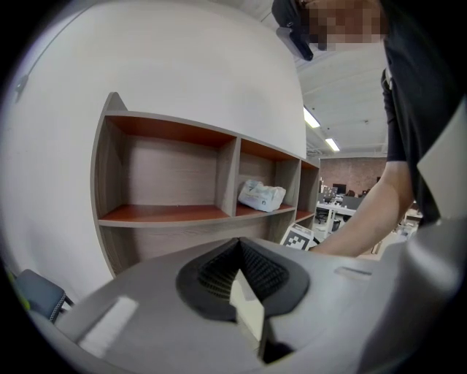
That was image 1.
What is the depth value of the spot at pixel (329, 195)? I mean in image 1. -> The camera is 2.139 m from the spot at pixel (329, 195).
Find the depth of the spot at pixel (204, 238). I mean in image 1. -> 0.371 m, roughly.
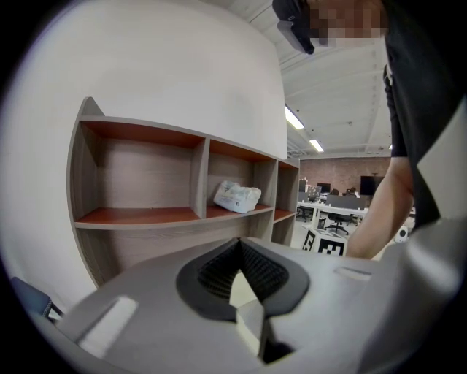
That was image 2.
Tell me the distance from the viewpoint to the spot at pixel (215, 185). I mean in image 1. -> 0.369 m.
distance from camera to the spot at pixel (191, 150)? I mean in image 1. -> Roughly 0.322 m.
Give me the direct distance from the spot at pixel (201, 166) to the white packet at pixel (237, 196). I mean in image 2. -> Around 0.148 m, point to point.
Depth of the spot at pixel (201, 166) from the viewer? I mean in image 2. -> About 0.266 m from the camera.
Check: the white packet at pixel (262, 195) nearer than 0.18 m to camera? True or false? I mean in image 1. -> false
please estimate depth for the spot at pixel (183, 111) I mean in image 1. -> It's about 0.289 m away.
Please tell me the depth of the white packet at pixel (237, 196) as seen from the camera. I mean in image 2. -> That's 0.350 m.
